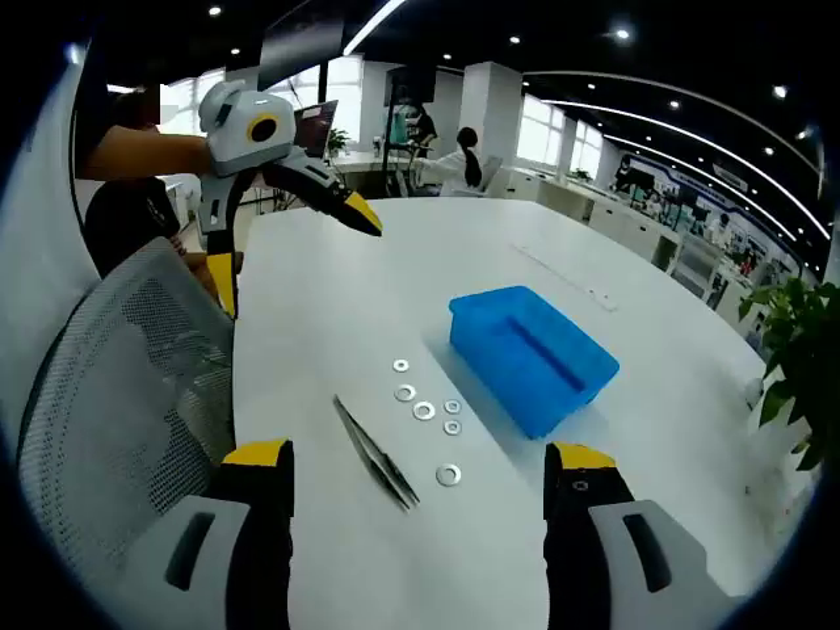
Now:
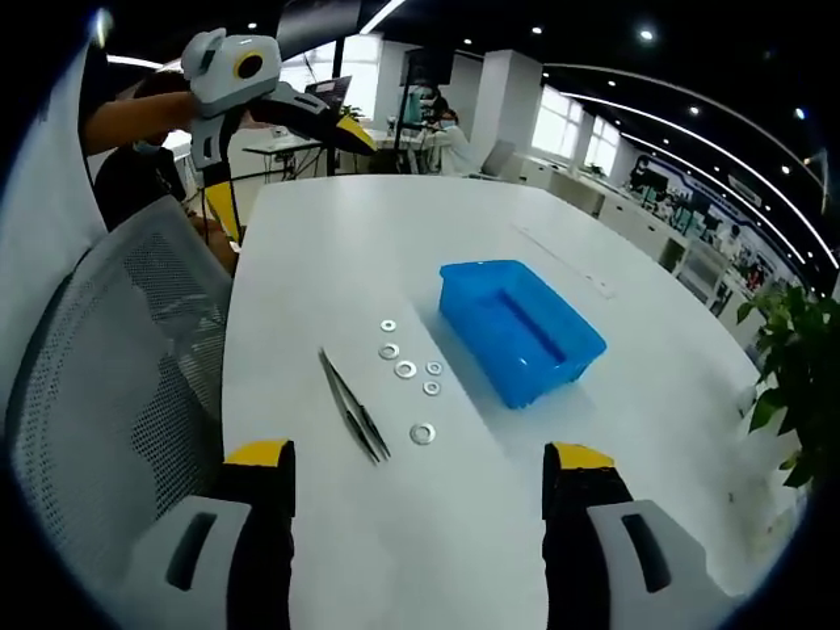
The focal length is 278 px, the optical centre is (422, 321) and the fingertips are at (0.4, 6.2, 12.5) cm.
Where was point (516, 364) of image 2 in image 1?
[533, 394]
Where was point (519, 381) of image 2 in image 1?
[537, 411]
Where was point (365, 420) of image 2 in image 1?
[390, 468]
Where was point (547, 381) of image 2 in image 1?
[565, 408]
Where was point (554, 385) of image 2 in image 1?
[571, 410]
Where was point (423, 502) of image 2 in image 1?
[454, 544]
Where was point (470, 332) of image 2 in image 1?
[484, 365]
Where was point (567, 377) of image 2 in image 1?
[584, 401]
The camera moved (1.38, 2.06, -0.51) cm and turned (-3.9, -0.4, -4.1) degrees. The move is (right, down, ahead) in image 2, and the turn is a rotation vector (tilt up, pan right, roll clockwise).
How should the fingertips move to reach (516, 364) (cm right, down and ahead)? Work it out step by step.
Same point in image 1: (533, 394)
Lens distortion: too large to triangulate
Depth ≈ 21.9 cm
Right of the camera ≈ 7.8 cm
Down from the camera ≈ 3.6 cm
From the fingertips = (right, down, depth) − fingertips = (7.8, 3.6, 21.9) − (0.4, 6.2, 12.5) = (7.4, -2.6, 9.4) cm
Between the fingers? no
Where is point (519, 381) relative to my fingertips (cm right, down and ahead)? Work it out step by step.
Same point in image 1: (537, 411)
Lens distortion: too large to triangulate
Depth ≈ 21.8 cm
Right of the camera ≈ 8.1 cm
Down from the camera ≈ 5.0 cm
From the fingertips = (right, down, depth) − fingertips = (8.1, 5.0, 21.8) − (0.4, 6.2, 12.5) = (7.7, -1.2, 9.3) cm
Between the fingers? no
